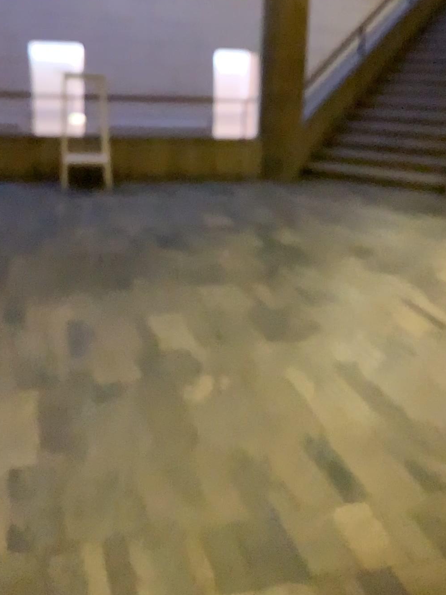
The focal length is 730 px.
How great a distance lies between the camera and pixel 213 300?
4.35 metres

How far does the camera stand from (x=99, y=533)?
2252 millimetres

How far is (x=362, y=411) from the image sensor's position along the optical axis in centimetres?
304

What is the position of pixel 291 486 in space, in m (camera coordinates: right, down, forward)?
(0.23, 0.63, 2.50)

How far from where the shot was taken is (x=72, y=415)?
2945mm

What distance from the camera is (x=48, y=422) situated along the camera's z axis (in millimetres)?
2885

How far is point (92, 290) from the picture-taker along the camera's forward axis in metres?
4.44

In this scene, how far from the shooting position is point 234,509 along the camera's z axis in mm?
2367

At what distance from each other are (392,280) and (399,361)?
4.45 ft

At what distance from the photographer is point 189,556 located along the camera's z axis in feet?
7.06

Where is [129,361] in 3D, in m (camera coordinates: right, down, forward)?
(-0.44, 0.30, 3.47)

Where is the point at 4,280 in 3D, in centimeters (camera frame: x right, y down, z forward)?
(-135, -11, 460)

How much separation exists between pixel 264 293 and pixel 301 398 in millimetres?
1438

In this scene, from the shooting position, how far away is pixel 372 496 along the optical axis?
246 cm
